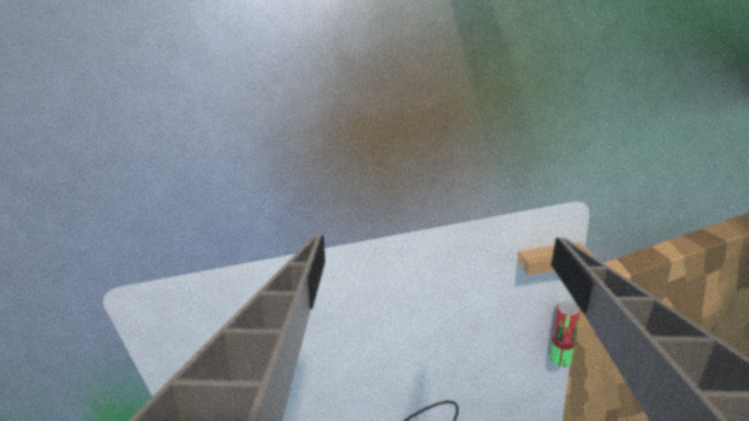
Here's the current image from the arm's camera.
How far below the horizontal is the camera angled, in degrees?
62
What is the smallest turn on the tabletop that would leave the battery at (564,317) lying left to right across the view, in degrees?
85
